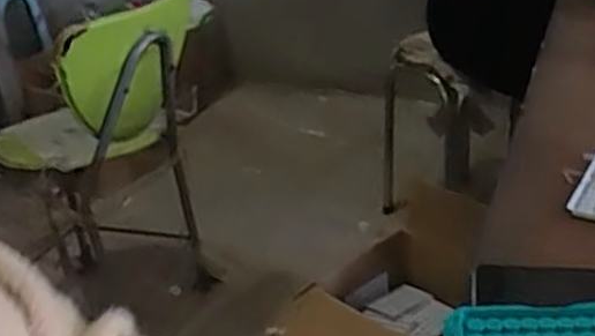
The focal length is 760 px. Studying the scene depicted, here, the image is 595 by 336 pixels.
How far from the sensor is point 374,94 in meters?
2.83

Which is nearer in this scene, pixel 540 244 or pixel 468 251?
pixel 540 244

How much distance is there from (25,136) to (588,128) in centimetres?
133.5

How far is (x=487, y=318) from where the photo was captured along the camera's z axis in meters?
0.49

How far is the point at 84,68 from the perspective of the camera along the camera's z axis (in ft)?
4.48

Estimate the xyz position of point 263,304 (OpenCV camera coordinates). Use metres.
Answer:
(-0.082, 0.333, 1.871)

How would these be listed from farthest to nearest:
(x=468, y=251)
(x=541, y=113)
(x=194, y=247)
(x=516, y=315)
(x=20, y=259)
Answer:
(x=194, y=247)
(x=468, y=251)
(x=541, y=113)
(x=516, y=315)
(x=20, y=259)

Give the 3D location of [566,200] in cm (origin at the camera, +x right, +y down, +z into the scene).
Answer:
(25.1, 3.0, 69.2)

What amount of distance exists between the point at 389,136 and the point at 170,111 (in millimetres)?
925

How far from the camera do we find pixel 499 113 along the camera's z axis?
1.99 m

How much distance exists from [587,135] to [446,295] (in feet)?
2.60

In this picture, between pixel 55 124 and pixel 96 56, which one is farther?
pixel 55 124

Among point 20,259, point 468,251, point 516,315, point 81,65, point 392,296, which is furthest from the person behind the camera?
point 392,296

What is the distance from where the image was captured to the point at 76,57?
1.36 m

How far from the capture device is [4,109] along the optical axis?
2.42 metres

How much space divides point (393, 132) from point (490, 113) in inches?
20.47

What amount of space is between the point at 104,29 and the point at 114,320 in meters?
1.07

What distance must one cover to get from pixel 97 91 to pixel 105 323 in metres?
1.07

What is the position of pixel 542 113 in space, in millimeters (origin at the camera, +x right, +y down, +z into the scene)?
(341, -76, 1040)

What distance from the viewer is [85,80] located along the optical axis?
136.6 centimetres

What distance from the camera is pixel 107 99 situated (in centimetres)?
142.3

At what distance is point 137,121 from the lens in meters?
1.62

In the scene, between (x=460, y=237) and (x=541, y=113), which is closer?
(x=541, y=113)
